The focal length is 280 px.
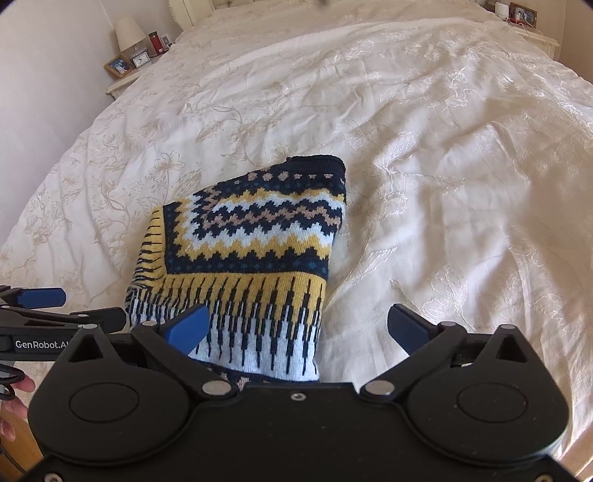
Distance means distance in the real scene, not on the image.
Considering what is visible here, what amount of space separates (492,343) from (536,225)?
10.33 inches

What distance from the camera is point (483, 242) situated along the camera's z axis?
0.782 feet

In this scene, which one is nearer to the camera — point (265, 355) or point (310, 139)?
point (265, 355)

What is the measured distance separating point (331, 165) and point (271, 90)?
0.953ft

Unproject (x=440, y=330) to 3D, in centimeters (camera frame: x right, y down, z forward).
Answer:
(5.1, 3.1, 8.8)

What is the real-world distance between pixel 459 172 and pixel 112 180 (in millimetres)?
577

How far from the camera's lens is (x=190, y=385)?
0.183 ft

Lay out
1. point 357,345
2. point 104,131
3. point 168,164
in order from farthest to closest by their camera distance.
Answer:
point 104,131
point 168,164
point 357,345

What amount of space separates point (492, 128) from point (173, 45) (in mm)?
1363

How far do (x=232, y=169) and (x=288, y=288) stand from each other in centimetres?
23.7

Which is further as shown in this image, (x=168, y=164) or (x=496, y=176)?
(x=168, y=164)

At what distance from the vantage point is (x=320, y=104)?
1.389ft

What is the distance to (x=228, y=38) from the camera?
0.860 meters

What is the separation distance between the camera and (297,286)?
21.3 cm

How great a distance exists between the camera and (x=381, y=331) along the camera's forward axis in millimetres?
220

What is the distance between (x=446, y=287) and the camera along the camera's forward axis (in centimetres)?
22.5

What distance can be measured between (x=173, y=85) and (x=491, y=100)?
828 millimetres

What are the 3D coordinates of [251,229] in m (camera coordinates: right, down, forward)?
(-0.046, -0.014, 0.258)

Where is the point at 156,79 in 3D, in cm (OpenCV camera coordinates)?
(-50.4, -58.1, 75.3)

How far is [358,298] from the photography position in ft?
0.780

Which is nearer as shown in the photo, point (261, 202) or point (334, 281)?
point (334, 281)

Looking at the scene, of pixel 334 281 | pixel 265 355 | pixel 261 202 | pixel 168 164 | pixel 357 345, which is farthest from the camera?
pixel 168 164

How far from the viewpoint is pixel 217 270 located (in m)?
0.244
